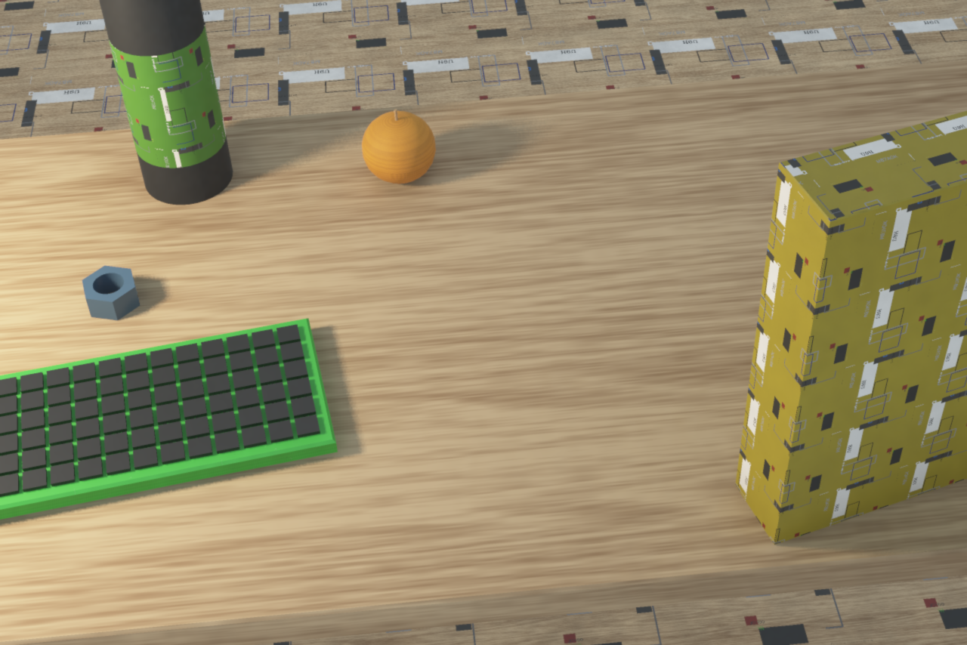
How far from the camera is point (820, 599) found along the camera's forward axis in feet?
5.710

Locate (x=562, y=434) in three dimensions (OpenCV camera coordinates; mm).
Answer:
(56, 80, 1060)

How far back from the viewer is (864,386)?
900mm

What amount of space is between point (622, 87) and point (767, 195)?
4.162 ft

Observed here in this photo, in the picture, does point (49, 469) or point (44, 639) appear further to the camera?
point (49, 469)

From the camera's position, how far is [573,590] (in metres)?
0.967

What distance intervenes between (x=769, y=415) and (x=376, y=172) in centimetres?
45.2

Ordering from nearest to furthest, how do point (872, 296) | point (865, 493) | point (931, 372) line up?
point (872, 296) < point (931, 372) < point (865, 493)

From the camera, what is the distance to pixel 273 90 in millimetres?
2502

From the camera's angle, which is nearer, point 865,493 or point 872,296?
point 872,296

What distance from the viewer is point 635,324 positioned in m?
1.137

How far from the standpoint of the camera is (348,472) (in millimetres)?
1041

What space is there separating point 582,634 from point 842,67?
121.1 centimetres

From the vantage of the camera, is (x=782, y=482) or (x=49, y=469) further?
(x=49, y=469)

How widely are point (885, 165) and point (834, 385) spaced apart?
143mm

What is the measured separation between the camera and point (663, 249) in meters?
1.197

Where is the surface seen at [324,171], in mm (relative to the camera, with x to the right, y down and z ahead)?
(-137, -130, 1282)

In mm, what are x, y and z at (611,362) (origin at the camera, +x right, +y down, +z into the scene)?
(95, 30, 1109)

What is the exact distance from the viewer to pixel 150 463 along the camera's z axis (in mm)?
1031

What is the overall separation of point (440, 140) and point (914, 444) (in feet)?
1.724

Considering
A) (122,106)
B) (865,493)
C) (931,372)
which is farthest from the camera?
(122,106)

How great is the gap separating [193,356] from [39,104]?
153.8cm

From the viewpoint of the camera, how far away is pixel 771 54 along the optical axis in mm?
2530
